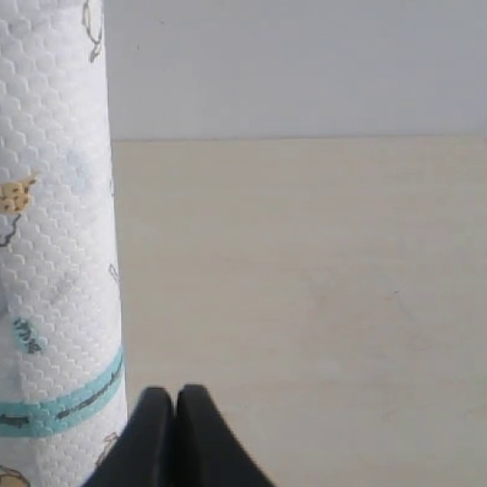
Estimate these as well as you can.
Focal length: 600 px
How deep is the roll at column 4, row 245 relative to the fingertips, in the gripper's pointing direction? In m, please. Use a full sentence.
The approach-axis offset between the TCP and the roll at column 4, row 245 is 0.096 m.

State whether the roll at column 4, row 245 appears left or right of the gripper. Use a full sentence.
To reach the roll at column 4, row 245, the hand has to go left.

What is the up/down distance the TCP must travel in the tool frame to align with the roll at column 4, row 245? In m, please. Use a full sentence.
Seen from the wrist camera, the roll at column 4, row 245 sits off the gripper axis vertically, at 0.007 m up.

